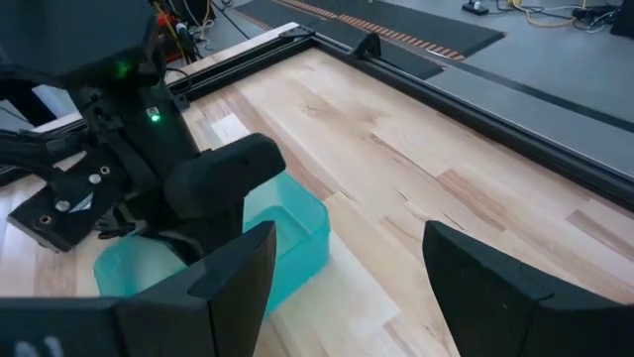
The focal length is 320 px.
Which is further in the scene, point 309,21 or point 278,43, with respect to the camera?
point 309,21

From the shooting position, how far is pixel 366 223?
338 millimetres

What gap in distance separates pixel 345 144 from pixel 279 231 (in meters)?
0.159

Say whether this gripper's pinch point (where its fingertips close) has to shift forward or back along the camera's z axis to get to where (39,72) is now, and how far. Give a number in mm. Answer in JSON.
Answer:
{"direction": "forward", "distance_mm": 21}

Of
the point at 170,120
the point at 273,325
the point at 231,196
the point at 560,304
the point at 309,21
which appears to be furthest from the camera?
the point at 309,21

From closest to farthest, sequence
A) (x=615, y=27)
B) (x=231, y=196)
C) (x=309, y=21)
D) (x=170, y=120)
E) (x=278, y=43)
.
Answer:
(x=231, y=196), (x=170, y=120), (x=278, y=43), (x=615, y=27), (x=309, y=21)

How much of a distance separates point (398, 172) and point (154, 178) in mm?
268

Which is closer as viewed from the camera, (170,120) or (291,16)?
(170,120)

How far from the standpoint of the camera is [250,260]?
0.255 feet

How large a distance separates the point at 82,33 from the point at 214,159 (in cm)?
7.5

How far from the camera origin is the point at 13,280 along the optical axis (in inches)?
14.63

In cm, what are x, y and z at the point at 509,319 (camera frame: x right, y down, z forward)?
(3.8, 2.9, 6.4)

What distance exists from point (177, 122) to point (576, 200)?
364mm

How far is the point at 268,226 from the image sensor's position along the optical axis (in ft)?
0.323

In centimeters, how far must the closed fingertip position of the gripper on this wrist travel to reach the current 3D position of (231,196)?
8.0

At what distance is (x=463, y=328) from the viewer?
82 millimetres

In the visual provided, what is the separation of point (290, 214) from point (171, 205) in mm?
186

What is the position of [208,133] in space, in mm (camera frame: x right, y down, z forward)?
(-183, -75, 518)

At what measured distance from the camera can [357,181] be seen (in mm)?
382

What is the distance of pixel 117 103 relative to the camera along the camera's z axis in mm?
191

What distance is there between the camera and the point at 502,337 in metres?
0.067

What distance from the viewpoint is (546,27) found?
2.295 metres

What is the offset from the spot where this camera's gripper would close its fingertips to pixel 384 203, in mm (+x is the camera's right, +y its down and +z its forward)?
(60, 8, 242)

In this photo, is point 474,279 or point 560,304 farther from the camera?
point 474,279

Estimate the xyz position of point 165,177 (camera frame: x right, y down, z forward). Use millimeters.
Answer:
(-98, -2, 201)

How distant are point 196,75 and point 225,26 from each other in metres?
3.370

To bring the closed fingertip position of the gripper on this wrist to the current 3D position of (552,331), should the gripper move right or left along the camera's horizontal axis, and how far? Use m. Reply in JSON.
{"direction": "right", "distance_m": 0.029}
